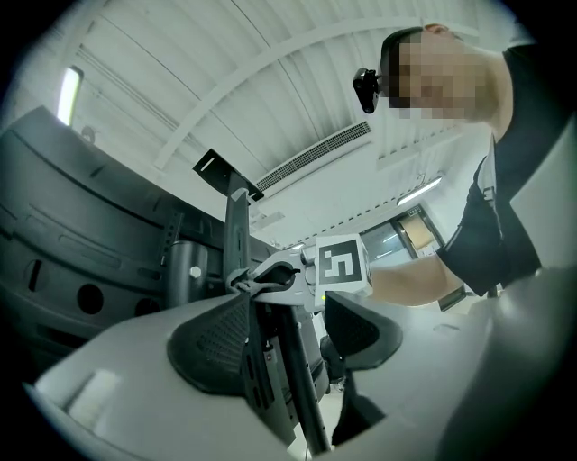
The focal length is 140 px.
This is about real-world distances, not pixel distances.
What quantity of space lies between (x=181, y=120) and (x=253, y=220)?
6.350 feet

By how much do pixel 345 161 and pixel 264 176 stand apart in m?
0.933

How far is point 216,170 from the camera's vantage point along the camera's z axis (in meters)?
0.400

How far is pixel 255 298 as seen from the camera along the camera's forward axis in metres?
0.205

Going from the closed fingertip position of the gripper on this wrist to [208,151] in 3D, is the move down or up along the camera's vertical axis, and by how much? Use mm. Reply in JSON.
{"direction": "up", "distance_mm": 279}

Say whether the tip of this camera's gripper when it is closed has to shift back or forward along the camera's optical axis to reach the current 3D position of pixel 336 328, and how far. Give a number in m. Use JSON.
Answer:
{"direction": "back", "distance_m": 0.037}

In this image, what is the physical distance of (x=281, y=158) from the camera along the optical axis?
5.097 feet

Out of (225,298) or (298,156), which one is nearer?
(225,298)

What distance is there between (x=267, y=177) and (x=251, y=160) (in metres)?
0.297

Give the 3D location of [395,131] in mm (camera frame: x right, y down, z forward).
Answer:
(1506, -1345, 1362)

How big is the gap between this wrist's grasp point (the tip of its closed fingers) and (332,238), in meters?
0.096

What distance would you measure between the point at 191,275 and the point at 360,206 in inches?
132.12

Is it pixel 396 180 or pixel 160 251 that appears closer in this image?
pixel 160 251

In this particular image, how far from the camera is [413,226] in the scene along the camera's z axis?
109.80 inches

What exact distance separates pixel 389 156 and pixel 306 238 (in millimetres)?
2695

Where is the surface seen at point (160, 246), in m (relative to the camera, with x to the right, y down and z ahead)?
(-0.220, 0.032, 0.187)

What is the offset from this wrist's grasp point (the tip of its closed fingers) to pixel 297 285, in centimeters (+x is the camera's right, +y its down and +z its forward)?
(0.9, 3.4, 8.7)

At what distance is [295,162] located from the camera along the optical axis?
1357 mm

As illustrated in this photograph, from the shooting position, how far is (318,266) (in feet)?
0.561

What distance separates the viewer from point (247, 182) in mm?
449

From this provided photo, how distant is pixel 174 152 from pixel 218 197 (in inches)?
32.58

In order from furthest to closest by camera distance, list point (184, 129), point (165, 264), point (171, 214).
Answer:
1. point (184, 129)
2. point (171, 214)
3. point (165, 264)

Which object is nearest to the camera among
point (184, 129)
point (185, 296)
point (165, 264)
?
point (185, 296)

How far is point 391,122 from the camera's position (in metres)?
1.248

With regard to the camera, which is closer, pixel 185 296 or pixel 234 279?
pixel 185 296

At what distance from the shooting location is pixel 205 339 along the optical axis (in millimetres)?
45

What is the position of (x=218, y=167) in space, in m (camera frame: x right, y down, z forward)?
(-0.220, -0.197, 0.391)
